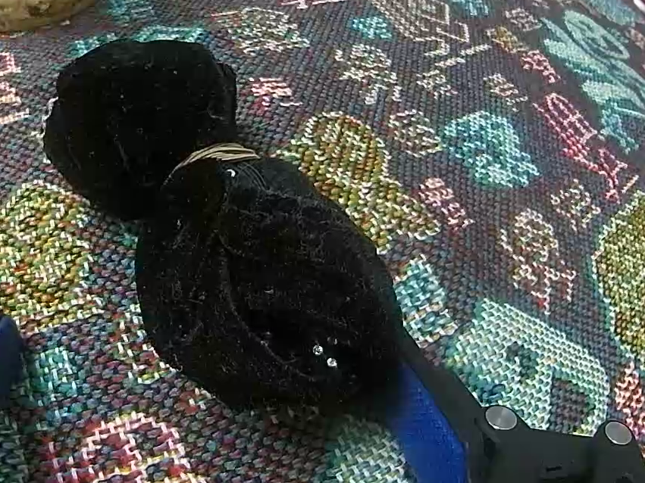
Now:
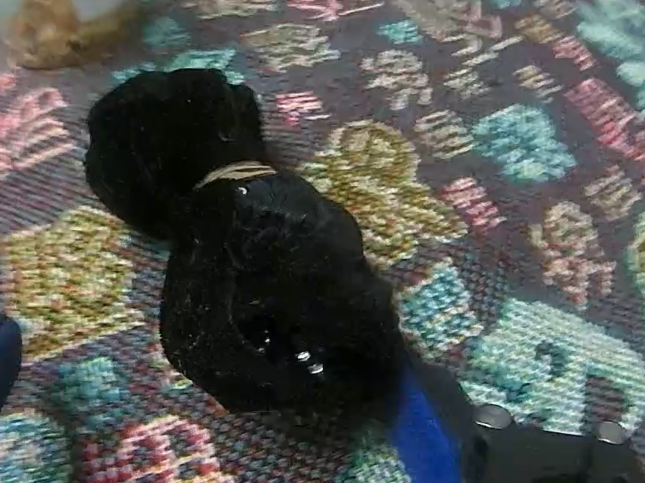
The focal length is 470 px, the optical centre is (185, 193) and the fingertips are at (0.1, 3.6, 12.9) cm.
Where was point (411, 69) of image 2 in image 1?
[381, 65]
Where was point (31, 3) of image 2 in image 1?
out of view
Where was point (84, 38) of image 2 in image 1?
[44, 4]
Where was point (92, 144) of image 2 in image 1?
[56, 114]
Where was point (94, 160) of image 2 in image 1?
[60, 132]
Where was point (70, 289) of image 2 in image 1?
[22, 271]
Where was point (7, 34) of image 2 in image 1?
out of view
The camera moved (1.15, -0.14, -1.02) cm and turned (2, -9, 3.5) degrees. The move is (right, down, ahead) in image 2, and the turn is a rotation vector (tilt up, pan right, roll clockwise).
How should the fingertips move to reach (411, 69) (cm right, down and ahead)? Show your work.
Same point in image 1: (381, 65)
Lens distortion: too large to triangulate
Depth ≈ 18.0 cm
Right of the camera ≈ 9.7 cm
Down from the camera ≈ -5.3 cm
Offset = (right, down, depth) - fingertips = (9.7, -5.3, 18.0) - (0.1, 3.6, 12.9) = (9.6, -8.9, 5.1) cm
Is that point where the fingertips would close? no
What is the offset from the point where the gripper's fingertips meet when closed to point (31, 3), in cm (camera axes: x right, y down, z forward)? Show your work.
Same point in image 1: out of view, so can't triangulate
Depth ≈ 20.3 cm
Right of the camera ≈ -7.4 cm
Down from the camera ≈ -9.1 cm
Offset = (right, down, depth) - fingertips = (-7.4, -9.1, 20.3) - (0.1, 3.6, 12.9) = (-7.5, -12.7, 7.4) cm
Is that point where the fingertips would close? no
